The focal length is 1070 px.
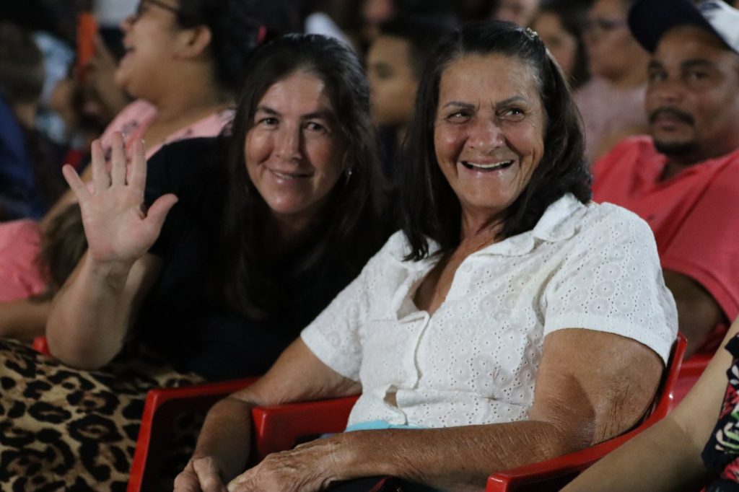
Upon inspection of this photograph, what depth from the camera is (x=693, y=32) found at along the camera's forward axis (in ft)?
9.67

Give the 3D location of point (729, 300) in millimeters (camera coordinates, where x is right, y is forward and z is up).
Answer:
(832, 2480, -126)

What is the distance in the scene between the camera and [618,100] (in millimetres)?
4430

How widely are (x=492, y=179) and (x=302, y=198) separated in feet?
1.91

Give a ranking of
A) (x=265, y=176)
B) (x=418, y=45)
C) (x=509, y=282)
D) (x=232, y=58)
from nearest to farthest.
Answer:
(x=509, y=282)
(x=265, y=176)
(x=232, y=58)
(x=418, y=45)

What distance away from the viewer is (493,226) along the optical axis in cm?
218

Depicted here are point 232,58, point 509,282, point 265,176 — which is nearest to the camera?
point 509,282

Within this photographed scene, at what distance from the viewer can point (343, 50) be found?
258 centimetres

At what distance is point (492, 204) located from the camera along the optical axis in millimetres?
2121

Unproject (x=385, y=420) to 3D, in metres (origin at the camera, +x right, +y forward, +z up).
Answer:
(0.03, 2.15, -0.35)

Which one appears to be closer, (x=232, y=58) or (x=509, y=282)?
(x=509, y=282)

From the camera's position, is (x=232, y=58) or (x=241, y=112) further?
(x=232, y=58)

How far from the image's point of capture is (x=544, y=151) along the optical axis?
6.93 ft

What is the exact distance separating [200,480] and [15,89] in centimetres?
334

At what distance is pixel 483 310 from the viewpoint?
6.66 ft

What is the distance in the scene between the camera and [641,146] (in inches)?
126

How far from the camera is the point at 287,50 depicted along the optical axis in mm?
2535

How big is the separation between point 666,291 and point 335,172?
907mm

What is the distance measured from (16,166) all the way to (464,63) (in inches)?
113

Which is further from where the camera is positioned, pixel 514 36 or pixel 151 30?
pixel 151 30

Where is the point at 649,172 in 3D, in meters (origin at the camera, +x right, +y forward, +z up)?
(0.80, 3.08, 0.21)

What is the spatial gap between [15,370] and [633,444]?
141 centimetres

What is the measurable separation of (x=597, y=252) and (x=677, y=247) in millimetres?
753
